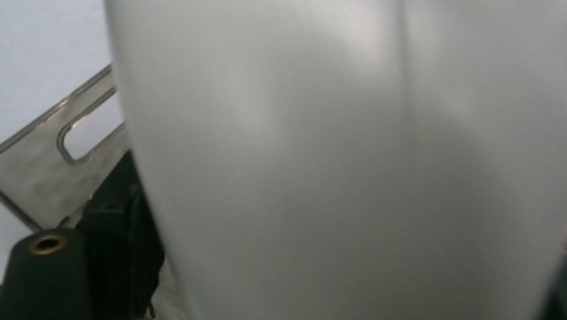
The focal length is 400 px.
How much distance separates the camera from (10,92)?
27.3 centimetres

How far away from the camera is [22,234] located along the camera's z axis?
21.7 cm

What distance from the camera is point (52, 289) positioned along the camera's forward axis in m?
0.056

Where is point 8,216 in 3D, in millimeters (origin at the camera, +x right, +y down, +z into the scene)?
(-165, 34, 222)

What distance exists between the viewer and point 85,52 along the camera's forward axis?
0.986ft

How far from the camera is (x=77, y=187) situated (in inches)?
8.54

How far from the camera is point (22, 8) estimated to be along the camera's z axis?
0.324m

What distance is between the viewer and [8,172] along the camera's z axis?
6.55 inches

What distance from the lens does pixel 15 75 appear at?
0.281 metres

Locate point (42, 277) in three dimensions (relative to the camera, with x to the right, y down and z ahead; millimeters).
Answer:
(-37, 18, 59)

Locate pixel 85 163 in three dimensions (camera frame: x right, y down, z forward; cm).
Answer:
(-11.2, 0.2, 21.4)

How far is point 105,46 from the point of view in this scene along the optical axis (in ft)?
1.003
